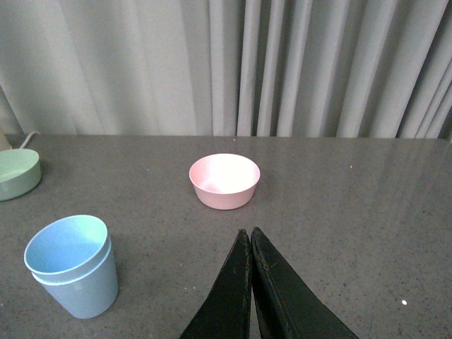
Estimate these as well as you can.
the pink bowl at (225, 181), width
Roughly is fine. Measured across, the pink bowl at (225, 181) comes to 11 centimetres.
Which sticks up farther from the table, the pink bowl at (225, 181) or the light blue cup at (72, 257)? Of the pink bowl at (225, 181) and the light blue cup at (72, 257), the light blue cup is taller.
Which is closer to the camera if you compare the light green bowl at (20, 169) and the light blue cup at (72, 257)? The light green bowl at (20, 169) and the light blue cup at (72, 257) differ in depth, and the closer of them is the light blue cup.
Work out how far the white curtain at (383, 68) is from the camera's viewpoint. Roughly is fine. The z-distance from the camera to the white curtain at (383, 68) is 61 centimetres.
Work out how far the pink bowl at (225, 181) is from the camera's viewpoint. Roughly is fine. Looking through the camera, the pink bowl at (225, 181) is about 53 centimetres away.
